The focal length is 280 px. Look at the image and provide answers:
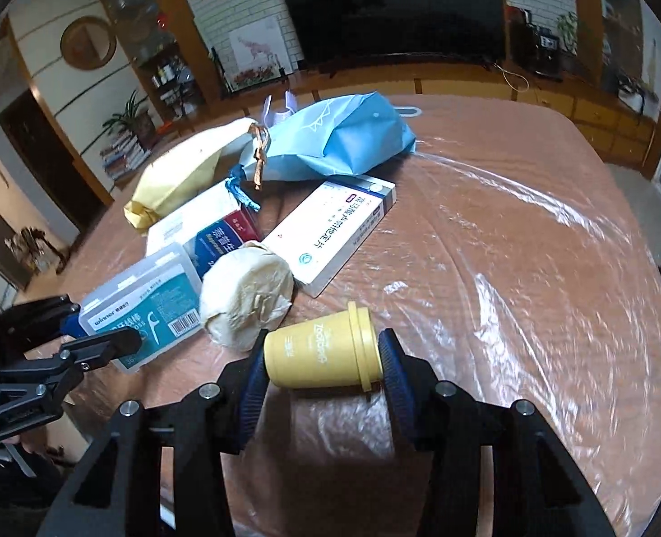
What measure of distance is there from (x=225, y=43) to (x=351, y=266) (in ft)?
7.496

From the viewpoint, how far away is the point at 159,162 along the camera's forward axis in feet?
0.567

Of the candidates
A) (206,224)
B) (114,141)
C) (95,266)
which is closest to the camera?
(206,224)

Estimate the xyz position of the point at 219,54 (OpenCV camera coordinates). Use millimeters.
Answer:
(-852, -1652, 1530)

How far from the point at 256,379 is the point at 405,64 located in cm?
183.0

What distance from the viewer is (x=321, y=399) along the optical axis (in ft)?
0.413

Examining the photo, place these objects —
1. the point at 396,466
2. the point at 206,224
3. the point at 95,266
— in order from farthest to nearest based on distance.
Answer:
the point at 95,266 > the point at 206,224 > the point at 396,466

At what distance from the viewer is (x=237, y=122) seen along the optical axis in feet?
0.605

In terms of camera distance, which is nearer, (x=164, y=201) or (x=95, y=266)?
(x=164, y=201)

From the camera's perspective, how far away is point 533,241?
143mm

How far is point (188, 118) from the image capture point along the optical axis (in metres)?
1.748

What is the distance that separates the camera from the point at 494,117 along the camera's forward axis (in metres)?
0.240

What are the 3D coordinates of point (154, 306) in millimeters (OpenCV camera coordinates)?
(-99, 21, 133)

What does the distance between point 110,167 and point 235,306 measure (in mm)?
2010

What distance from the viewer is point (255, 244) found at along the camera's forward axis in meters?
0.142

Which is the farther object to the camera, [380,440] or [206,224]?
[206,224]

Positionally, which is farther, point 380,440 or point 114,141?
point 114,141

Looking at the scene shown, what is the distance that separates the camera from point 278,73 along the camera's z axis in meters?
1.485

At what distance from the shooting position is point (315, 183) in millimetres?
227

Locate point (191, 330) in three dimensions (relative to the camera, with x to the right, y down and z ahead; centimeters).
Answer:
(-8.5, 3.8, 15.3)

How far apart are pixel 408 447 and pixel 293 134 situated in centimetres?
20.2

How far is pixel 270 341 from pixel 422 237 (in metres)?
0.113

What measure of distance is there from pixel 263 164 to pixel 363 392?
0.158 metres
